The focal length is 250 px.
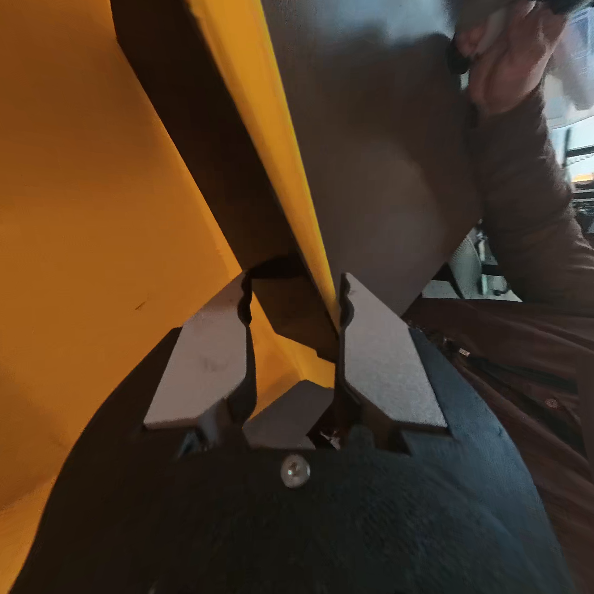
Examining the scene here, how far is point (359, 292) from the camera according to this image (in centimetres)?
11.3

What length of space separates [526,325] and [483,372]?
122 millimetres

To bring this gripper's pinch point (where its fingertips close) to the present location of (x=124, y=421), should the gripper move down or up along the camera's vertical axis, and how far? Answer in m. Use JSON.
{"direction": "down", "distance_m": 0.045}

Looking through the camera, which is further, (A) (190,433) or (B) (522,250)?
(B) (522,250)

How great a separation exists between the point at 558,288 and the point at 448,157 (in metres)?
0.318

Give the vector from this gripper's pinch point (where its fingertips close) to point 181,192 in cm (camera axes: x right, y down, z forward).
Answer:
(-7.5, -5.4, 0.9)

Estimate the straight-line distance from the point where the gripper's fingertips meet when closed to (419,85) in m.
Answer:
0.278

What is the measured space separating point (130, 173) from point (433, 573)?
0.646 feet

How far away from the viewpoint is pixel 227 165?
0.105 meters

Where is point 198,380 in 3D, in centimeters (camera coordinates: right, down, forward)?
(-2.9, 2.4, 7.3)

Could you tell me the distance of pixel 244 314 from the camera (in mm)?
105

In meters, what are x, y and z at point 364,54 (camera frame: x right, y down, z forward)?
(0.061, -0.216, 0.222)

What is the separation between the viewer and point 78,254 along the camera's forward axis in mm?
136

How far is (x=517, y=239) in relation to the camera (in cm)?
43.3

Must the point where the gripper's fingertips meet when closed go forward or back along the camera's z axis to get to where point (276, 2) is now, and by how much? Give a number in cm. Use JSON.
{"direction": "forward", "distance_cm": 2.0}

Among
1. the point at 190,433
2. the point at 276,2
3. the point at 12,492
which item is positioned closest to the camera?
the point at 190,433

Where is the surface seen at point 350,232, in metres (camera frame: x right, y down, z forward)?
(0.054, -0.066, 0.254)

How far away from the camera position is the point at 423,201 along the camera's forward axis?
1.031 ft

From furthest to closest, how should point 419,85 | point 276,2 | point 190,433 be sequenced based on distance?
1. point 419,85
2. point 276,2
3. point 190,433

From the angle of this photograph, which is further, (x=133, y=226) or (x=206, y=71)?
(x=133, y=226)

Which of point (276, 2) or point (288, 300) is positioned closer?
point (288, 300)

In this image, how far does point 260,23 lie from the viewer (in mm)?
69

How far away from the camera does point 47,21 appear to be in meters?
0.118

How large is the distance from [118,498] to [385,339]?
0.080 meters

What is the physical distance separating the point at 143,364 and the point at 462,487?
8.8cm

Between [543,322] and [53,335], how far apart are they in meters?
0.621

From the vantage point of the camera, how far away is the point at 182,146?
0.137m
